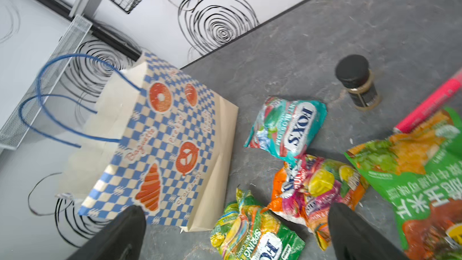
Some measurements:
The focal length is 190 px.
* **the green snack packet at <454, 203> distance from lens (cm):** 19.9
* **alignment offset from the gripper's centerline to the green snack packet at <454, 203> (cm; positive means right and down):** 22.9, 8.9
